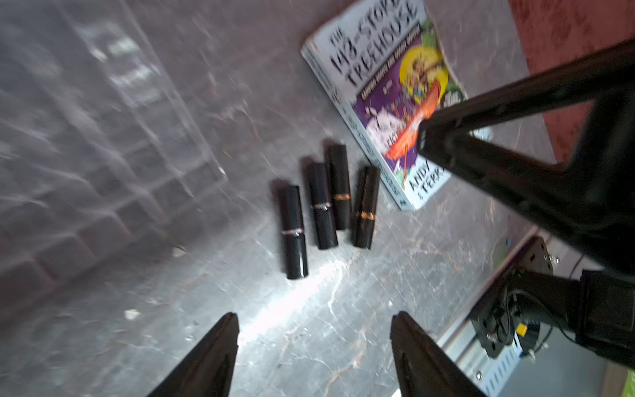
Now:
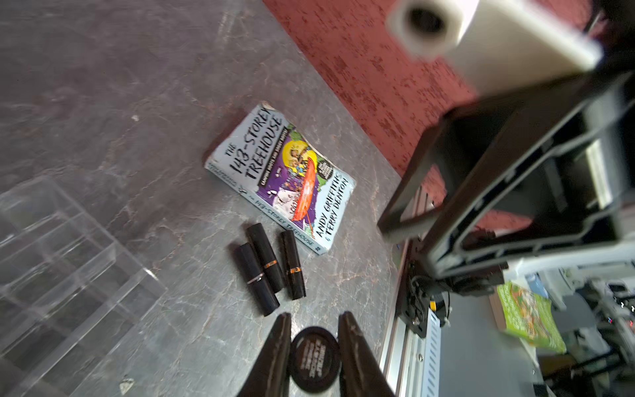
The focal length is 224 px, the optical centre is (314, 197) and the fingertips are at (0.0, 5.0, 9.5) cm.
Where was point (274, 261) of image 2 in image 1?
[347, 196]
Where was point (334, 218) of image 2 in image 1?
[439, 173]
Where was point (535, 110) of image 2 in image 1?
out of view
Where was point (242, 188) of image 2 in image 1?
[337, 95]
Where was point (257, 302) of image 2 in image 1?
[314, 231]
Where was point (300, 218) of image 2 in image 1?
[395, 156]
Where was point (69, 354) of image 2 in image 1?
[138, 201]
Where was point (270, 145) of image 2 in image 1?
[389, 46]
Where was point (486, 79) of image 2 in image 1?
out of view
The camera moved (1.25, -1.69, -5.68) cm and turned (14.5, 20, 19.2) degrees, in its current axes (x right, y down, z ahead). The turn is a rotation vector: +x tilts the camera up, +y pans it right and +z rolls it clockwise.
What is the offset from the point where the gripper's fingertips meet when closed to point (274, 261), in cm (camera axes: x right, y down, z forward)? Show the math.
Same point in image 1: (347, 196)
Lens distortion: small
With the camera's turn undone = (347, 196) rotated by (-14.5, -20, -19.2) degrees = (276, 256)
Shift in y = 256 − 261 = -5 px, too small to triangulate
Estimated depth ≈ 26.3 cm
Right of the camera ≈ -4.7 cm
Down from the camera ≈ 7.1 cm
From the fingertips = (right, down, depth) − fingertips = (-4.7, 7.1, 26.3) − (0.0, 5.0, 9.5) = (-4.7, 2.1, 16.8) cm
Between the fingers? no
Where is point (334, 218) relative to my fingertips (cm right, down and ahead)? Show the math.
Same point in image 1: (439, 173)
Lens distortion: small, but non-square pixels can throw off triangulation
Estimated depth ≈ 34.4 cm
Right of the camera ≈ 3.0 cm
Down from the camera ≈ 3.0 cm
From the fingertips = (right, down, depth) − fingertips = (3.0, 3.0, 34.4) − (0.0, 5.0, 9.5) = (3.0, -2.0, 24.9) cm
Between the fingers? no
